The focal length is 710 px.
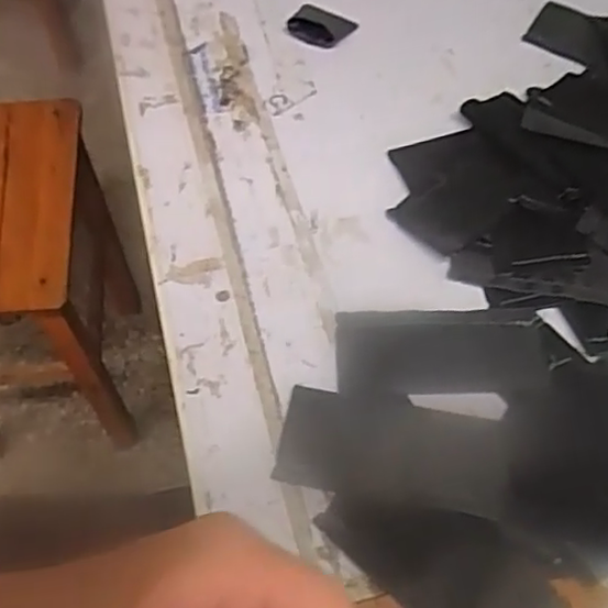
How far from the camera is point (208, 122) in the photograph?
0.49 m

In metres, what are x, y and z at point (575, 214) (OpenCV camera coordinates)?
(0.167, -0.055, 0.428)

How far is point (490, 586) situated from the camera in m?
0.32

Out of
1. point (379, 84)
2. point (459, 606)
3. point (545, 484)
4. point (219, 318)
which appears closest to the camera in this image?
point (459, 606)

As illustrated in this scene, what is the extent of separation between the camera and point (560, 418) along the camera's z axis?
0.37 meters

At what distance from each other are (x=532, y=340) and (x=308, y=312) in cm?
13.0

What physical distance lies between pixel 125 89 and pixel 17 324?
904 millimetres

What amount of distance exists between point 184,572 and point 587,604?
0.23 metres

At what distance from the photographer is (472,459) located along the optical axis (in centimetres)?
35.2

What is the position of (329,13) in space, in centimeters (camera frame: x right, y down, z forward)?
(2.0, -21.9, 54.7)

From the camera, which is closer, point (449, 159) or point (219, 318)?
point (219, 318)

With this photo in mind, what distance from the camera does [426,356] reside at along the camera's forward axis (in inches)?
15.49

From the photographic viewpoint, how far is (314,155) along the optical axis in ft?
1.58

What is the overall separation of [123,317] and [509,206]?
0.99m

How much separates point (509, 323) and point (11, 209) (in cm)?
64.9

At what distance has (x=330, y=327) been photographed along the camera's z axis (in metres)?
0.41

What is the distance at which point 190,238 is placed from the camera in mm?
439

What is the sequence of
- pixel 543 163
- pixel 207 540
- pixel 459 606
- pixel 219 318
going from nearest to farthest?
pixel 207 540 < pixel 459 606 < pixel 219 318 < pixel 543 163

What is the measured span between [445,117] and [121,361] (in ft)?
2.95

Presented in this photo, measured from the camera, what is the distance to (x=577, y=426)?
363 millimetres

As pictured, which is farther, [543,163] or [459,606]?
[543,163]

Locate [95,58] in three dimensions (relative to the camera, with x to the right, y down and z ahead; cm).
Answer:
(-49.4, -58.0, 175.0)
